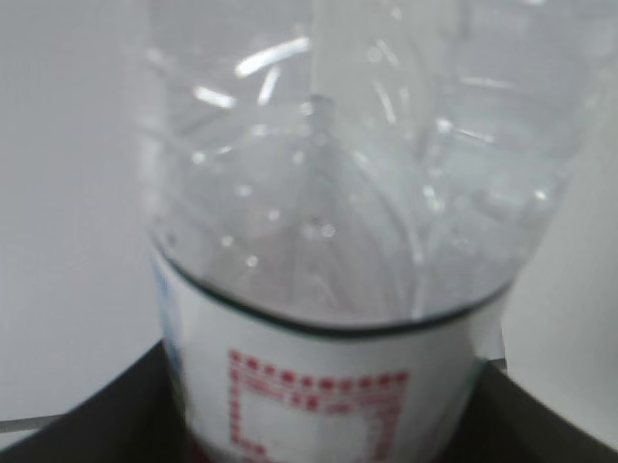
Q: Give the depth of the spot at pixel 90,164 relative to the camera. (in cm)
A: About 32.4 centimeters
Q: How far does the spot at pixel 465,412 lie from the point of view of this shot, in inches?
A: About 3.5 inches
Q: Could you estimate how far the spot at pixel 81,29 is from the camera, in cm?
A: About 32.1 centimeters
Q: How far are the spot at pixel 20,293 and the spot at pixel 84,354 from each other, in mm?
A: About 58 millimeters
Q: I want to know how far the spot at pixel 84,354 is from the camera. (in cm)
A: About 32.8 centimeters
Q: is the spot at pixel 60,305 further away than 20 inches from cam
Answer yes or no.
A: No
